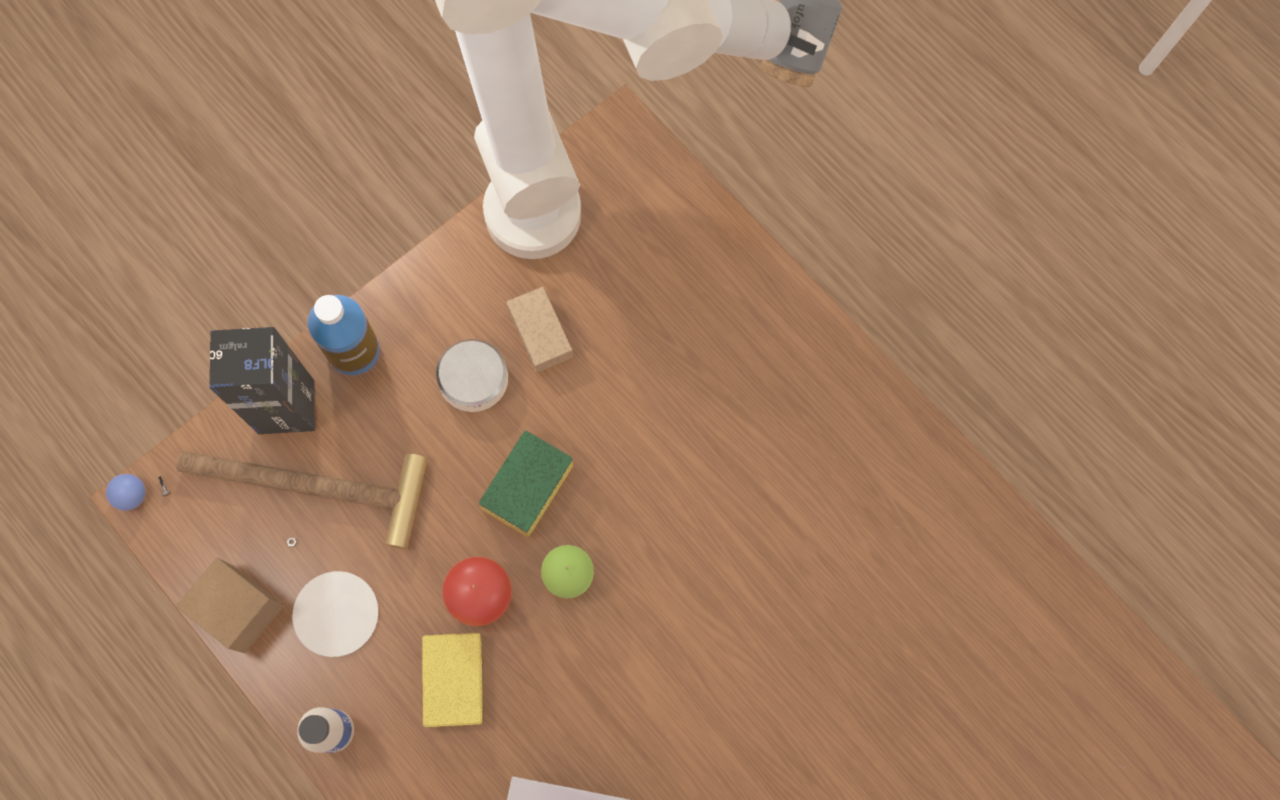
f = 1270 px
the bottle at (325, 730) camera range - 1.34 m.
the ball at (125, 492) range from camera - 1.46 m.
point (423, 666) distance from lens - 1.44 m.
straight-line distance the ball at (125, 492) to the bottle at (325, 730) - 0.38 m.
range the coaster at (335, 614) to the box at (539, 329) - 0.41 m.
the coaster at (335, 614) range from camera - 1.47 m.
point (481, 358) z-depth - 1.53 m.
